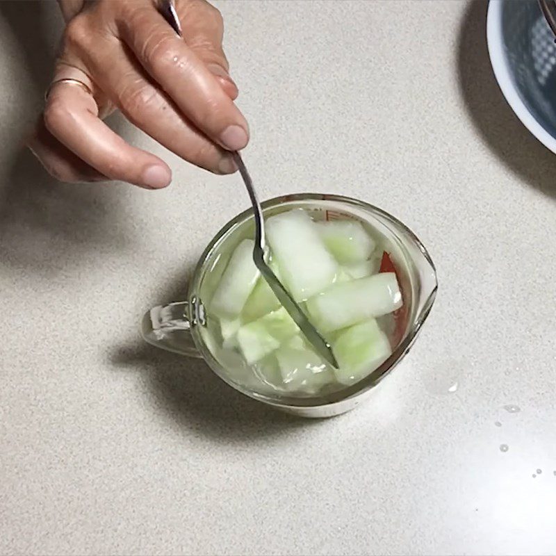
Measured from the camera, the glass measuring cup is 65.0 cm away.
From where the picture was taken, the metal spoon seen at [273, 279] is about 60.9 cm away.
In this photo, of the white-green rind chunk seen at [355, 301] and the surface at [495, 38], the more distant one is the surface at [495, 38].
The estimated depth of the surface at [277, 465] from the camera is 68.5 cm.
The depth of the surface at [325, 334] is 61.7 cm.
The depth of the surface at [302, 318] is 60.7 cm.
